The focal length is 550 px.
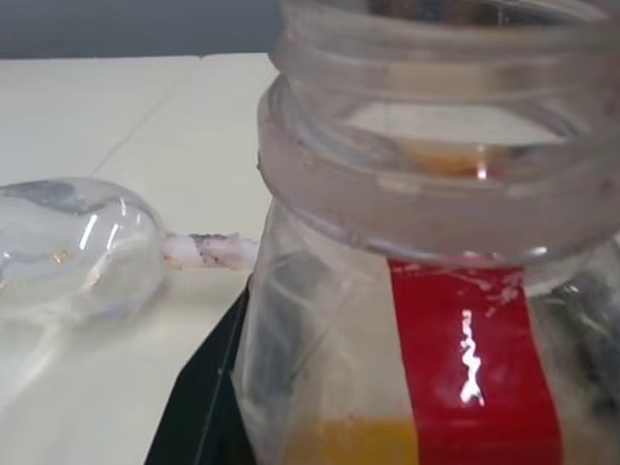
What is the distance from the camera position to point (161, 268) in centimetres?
24.4

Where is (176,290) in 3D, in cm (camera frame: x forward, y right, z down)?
(27.7, -6.5, 2.9)

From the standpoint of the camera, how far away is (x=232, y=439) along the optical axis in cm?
6.5

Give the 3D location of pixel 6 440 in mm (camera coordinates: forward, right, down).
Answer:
(220, -115, 79)

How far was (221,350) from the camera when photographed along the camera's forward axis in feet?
0.238

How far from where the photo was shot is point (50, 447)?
21.6 centimetres

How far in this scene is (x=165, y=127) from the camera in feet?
1.487

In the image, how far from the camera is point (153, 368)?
24.1cm

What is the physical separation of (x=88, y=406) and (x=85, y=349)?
0.033 metres

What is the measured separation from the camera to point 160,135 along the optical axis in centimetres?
43.9

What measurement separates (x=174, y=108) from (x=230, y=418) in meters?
0.449

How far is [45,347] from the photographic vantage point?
25.7cm

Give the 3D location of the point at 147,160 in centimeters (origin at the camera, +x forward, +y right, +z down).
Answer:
(40.7, -11.7, -5.3)

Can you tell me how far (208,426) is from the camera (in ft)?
0.211
